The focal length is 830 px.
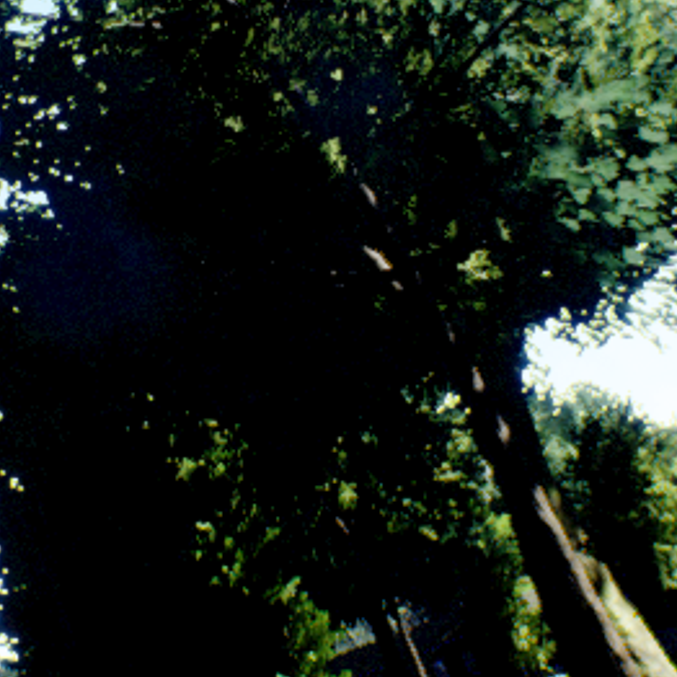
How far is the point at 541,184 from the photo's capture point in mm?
18749

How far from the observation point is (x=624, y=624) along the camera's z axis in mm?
27604

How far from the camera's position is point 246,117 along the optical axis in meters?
15.3

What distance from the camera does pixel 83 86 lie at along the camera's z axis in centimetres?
1513

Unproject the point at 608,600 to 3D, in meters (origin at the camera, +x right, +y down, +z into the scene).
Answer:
(7.82, 7.36, 27.93)

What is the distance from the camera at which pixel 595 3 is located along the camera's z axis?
21.5 meters

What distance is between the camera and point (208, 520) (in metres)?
56.8

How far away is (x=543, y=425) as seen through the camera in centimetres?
7730

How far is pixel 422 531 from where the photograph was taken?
57533 millimetres

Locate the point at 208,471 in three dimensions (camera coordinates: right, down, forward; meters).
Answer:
(-8.93, 8.06, 56.26)

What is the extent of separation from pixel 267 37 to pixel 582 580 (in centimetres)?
963

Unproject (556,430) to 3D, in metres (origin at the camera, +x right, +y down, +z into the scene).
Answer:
(18.35, 6.80, 77.45)

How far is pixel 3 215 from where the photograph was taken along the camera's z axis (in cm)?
1462

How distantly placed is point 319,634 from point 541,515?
141 ft
